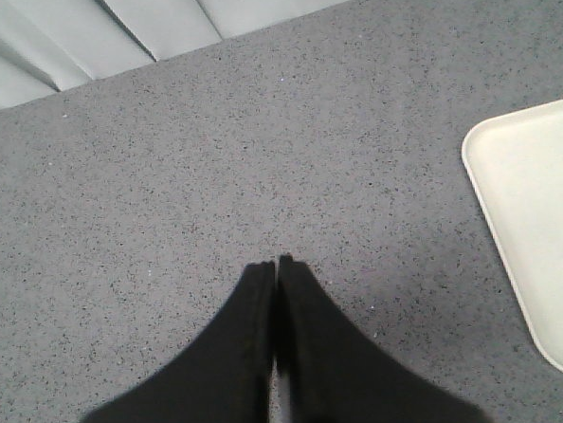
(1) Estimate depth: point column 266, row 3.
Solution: The camera depth at point column 266, row 3 is 52.9cm.
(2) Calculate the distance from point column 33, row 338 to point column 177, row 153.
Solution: A string stretched from point column 33, row 338 to point column 177, row 153 would measure 23.6cm.
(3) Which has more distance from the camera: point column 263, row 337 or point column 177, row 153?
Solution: Between point column 177, row 153 and point column 263, row 337, the one lying at greater depth is point column 177, row 153.
